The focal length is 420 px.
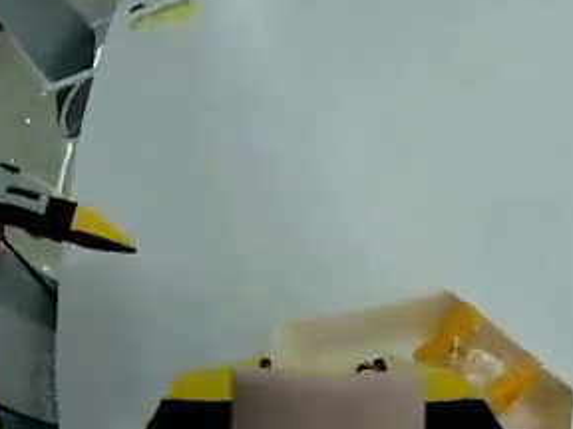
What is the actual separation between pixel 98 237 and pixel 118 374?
0.368 feet

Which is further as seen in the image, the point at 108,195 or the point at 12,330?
the point at 108,195

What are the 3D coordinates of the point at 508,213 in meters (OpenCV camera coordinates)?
(0.198, 0.002, 0.340)

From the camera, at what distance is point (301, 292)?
324 mm

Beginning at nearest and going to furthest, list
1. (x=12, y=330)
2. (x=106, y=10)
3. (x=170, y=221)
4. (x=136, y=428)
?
1. (x=136, y=428)
2. (x=12, y=330)
3. (x=170, y=221)
4. (x=106, y=10)

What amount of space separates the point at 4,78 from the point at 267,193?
13.122ft

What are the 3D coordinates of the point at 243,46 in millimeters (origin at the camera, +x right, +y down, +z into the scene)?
(-73, -271, 641)

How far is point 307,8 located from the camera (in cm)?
73.1

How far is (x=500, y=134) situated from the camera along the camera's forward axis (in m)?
0.412

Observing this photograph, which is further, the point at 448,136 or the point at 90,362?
the point at 448,136

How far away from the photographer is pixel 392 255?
1.095ft

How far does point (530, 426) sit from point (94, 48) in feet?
5.587

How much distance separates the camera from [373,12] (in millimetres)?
677

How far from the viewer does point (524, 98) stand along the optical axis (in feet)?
1.478

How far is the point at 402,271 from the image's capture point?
12.66 inches

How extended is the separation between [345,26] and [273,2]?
0.214m

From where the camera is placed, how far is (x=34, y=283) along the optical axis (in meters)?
0.348
